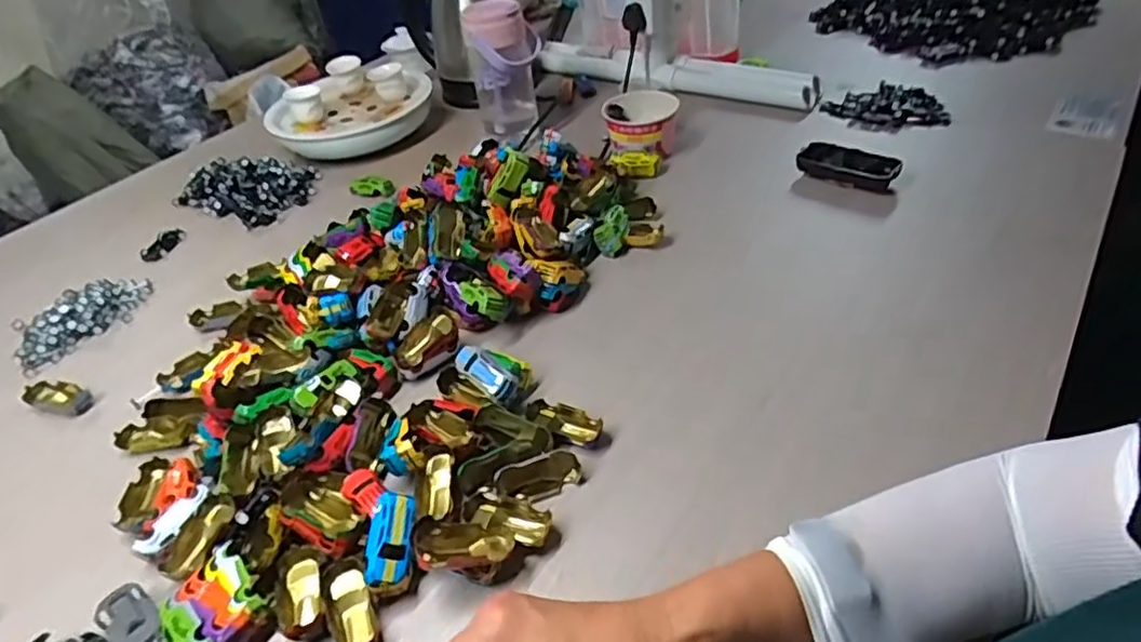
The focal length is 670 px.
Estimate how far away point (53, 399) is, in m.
0.655
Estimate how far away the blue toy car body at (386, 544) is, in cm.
46.8
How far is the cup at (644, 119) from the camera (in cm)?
86.9
